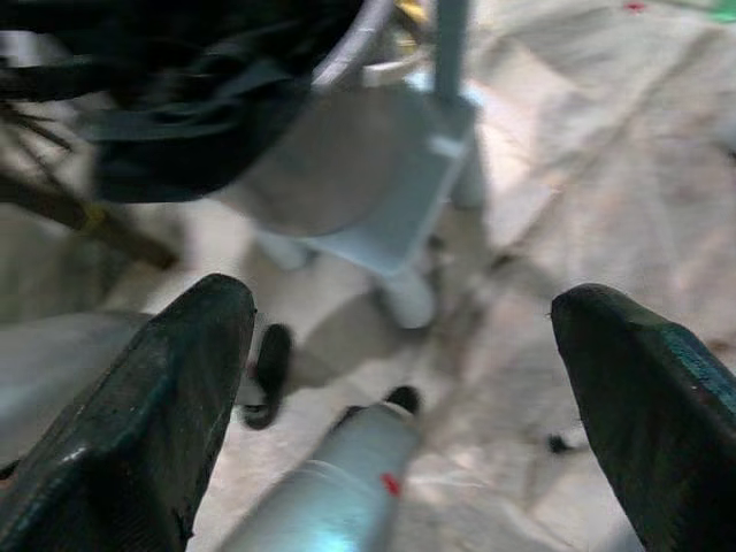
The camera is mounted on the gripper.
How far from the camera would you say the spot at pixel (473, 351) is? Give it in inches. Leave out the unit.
30.9
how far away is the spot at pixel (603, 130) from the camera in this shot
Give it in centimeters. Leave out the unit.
85.2
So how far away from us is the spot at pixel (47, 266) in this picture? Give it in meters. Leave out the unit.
0.984
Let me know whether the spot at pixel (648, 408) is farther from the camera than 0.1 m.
no
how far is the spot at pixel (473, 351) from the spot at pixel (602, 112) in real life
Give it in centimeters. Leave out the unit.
50.9
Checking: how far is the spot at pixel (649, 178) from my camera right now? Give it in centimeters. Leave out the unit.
82.1
